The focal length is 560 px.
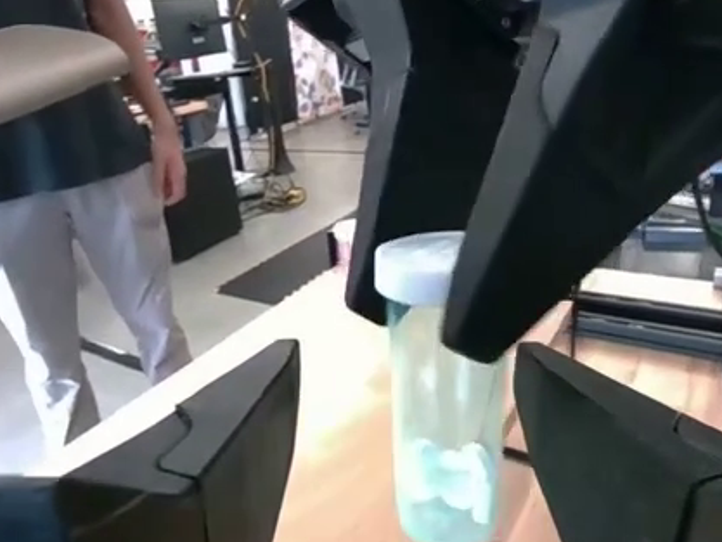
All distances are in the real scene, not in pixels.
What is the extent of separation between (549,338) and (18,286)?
1.19 metres

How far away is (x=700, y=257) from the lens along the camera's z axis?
218.1 centimetres

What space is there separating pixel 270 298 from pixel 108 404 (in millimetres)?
917

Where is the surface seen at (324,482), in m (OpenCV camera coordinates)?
(-0.016, 0.095, 0.252)

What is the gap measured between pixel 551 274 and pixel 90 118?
1.18 m

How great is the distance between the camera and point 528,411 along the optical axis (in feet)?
0.32

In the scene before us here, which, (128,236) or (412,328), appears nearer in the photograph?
(412,328)

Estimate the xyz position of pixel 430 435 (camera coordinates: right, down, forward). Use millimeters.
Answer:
(15, 36, 121)

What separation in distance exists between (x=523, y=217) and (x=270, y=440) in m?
0.05

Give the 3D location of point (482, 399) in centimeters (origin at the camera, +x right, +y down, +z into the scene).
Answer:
(2.6, 2.7, 11.8)

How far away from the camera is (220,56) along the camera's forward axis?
451.3 cm

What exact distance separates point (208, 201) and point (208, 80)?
125.5cm

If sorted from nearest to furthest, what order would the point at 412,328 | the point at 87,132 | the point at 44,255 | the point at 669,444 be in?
1. the point at 669,444
2. the point at 412,328
3. the point at 87,132
4. the point at 44,255

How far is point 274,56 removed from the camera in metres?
4.90

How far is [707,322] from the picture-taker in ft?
1.87

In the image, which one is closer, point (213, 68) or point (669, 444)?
point (669, 444)

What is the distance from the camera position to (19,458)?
1.81 m

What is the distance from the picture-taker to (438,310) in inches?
4.27

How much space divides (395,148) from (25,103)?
0.89 m

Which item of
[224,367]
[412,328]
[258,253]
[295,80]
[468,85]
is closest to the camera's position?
[412,328]

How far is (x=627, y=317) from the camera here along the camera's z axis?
0.61 meters

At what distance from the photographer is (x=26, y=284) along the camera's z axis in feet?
3.88

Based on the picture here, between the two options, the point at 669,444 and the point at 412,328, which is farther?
the point at 412,328
